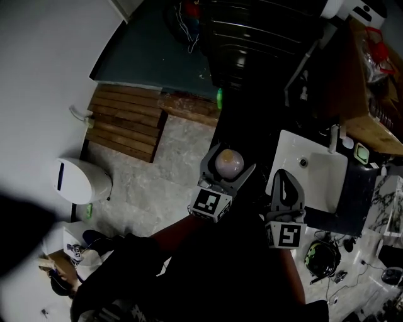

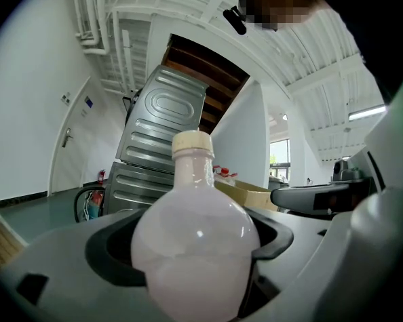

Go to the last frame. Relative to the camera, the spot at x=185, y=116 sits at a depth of 684 millimeters.
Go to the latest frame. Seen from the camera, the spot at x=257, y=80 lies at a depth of 1178 millimeters.
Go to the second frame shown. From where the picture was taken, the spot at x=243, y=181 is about 1154 millimeters away.
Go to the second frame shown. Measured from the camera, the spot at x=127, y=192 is 496 millimeters away.
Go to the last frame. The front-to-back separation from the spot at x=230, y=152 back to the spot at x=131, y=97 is 245 millimeters.
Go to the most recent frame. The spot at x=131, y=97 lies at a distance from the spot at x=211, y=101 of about 1822 millimeters.
